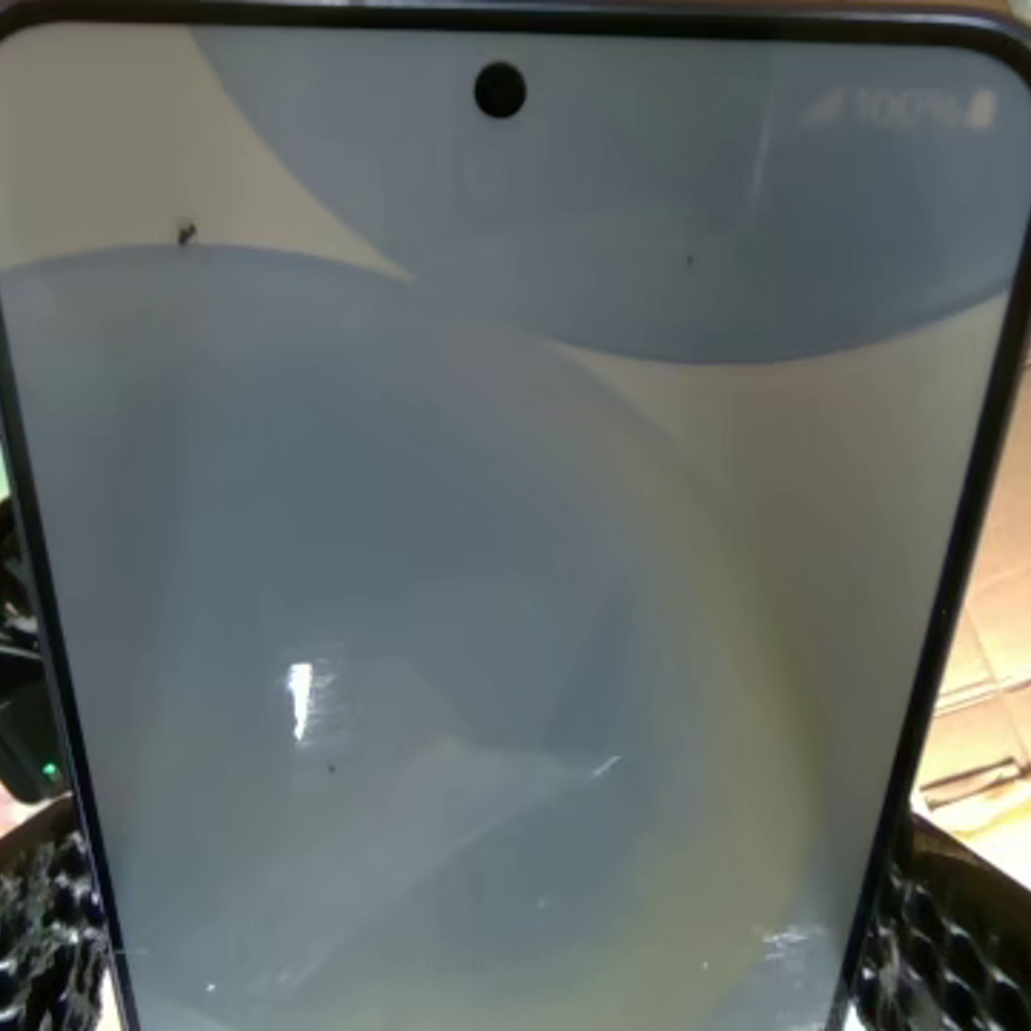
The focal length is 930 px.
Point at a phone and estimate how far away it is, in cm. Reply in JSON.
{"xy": [508, 302], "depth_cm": 6.4}
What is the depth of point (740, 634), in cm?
7.4
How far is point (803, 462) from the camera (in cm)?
6.8
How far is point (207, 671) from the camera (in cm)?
7.7
